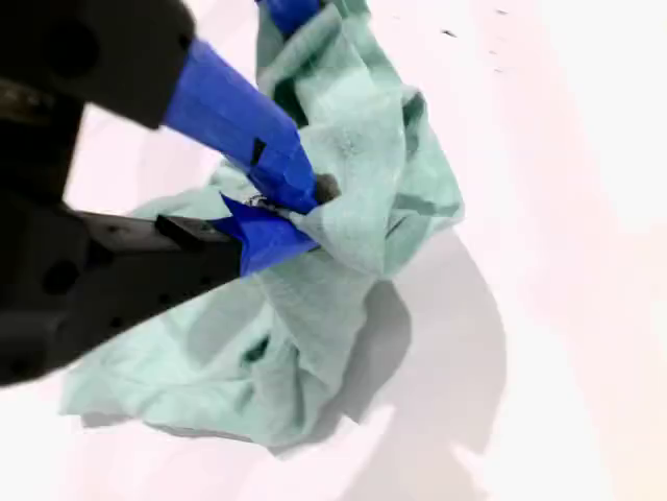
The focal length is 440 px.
How distant is the surface at (314, 449) from the surface at (591, 294)? In mm, please. Answer: 114 millimetres
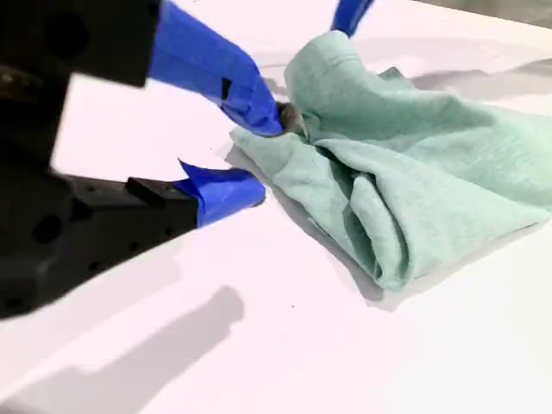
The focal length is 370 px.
How distant is the surface at (523, 366) from the surface at (274, 389)? In mm, please. Answer: 85 millimetres
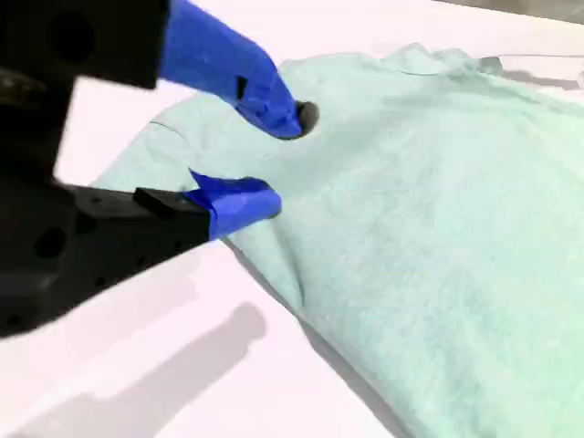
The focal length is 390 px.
How distant is the surface at (61, 368) from the surface at (342, 27)? In mm, please. Answer: 405 millimetres
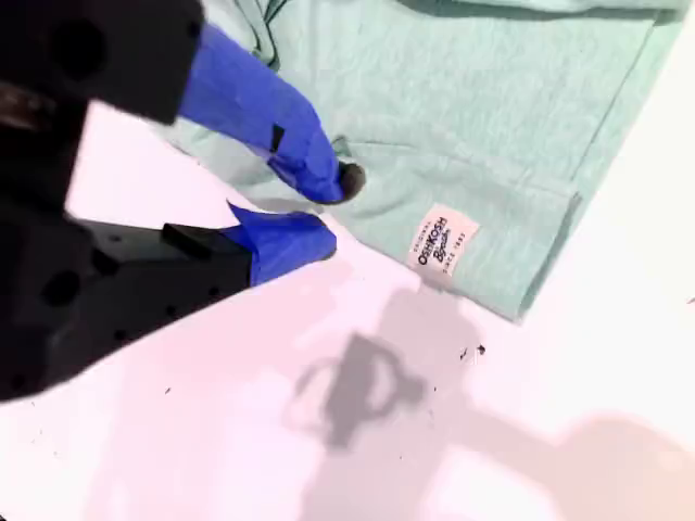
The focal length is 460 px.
How distant is the surface at (615, 278) from the surface at (156, 483)? In mm, please. Answer: 245 millimetres
